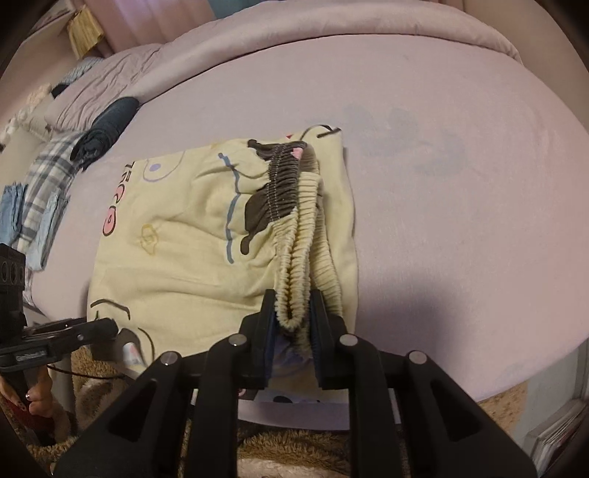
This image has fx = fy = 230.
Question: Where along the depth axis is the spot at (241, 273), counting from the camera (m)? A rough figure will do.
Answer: 0.12 m

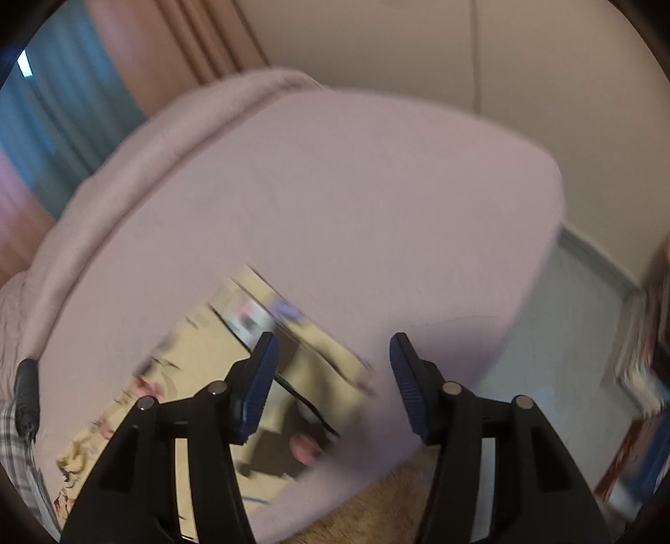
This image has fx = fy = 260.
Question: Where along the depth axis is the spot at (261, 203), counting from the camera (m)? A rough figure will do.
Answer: 0.31 m

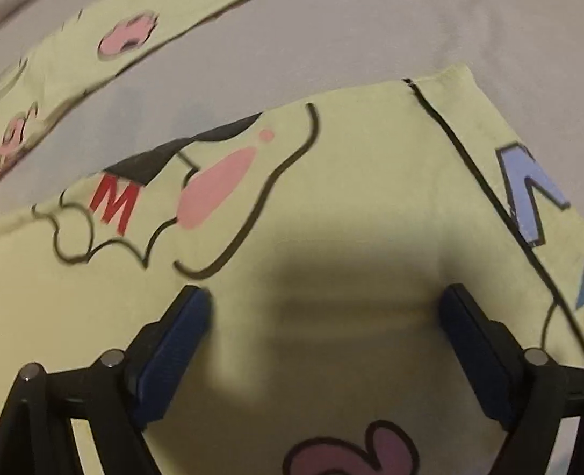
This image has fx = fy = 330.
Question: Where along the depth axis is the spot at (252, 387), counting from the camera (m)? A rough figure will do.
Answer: 0.10 m

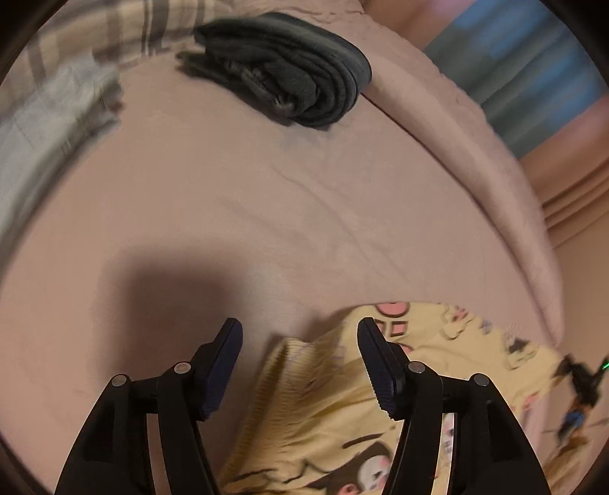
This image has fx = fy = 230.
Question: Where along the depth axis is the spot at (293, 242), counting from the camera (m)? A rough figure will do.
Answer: 0.18 m

